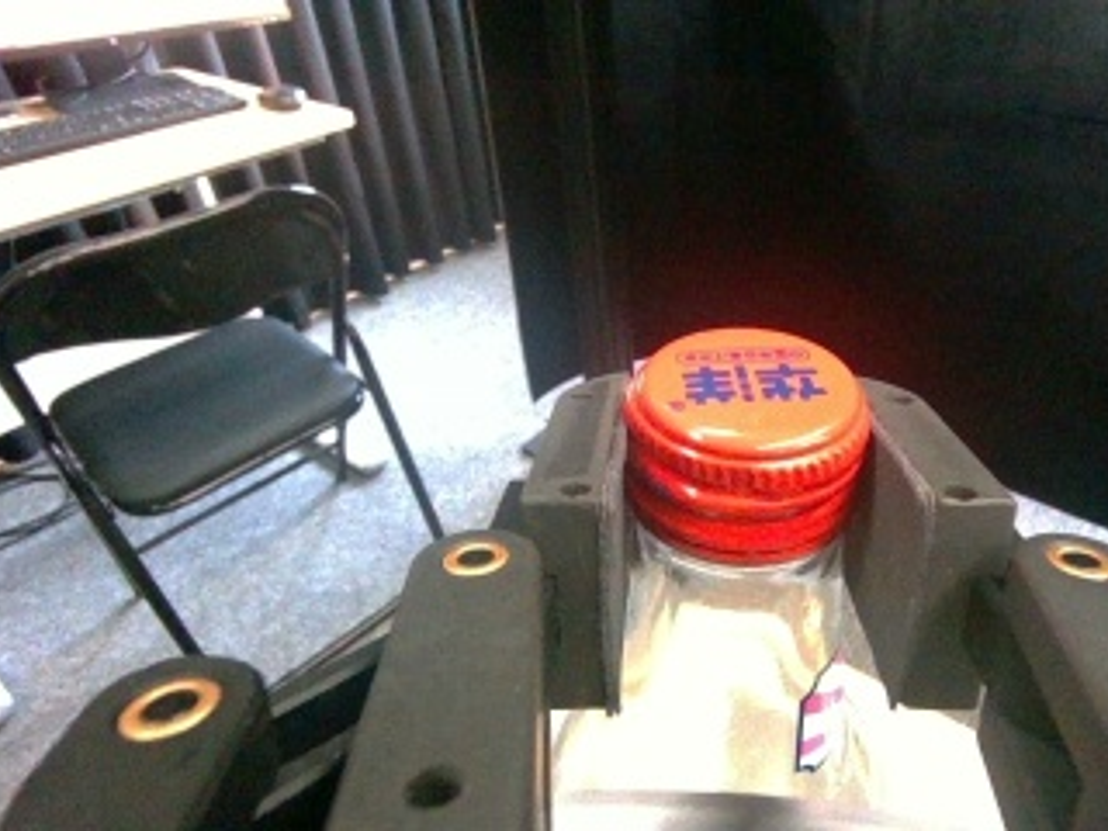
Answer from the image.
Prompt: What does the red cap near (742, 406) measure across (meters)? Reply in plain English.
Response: The red cap near (742, 406) is approximately 0.027 m in width.

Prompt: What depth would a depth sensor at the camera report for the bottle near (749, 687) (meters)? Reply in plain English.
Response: From the lens, the bottle near (749, 687) is about 0.095 m away.

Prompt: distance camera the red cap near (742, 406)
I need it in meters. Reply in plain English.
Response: Along the camera's viewing axis, the red cap near (742, 406) is 0.091 m out.

